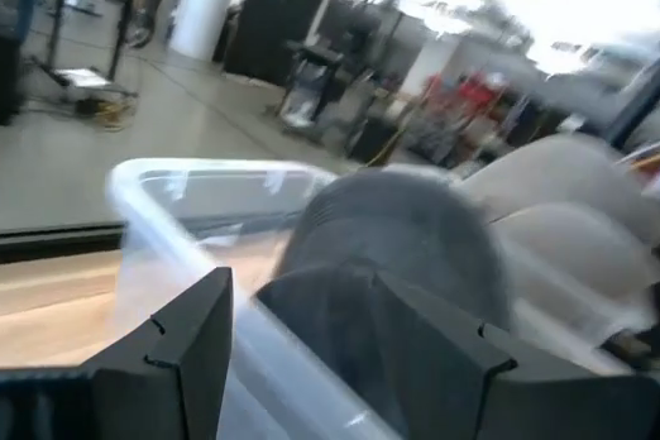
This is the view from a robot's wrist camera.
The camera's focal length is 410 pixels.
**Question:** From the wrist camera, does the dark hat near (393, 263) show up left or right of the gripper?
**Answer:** Hmm, right.

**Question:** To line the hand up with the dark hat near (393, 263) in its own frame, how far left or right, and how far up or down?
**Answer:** Move the gripper 5.8cm right and 4.7cm down.

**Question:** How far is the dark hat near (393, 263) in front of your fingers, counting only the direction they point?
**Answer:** I'd say 10.8cm.

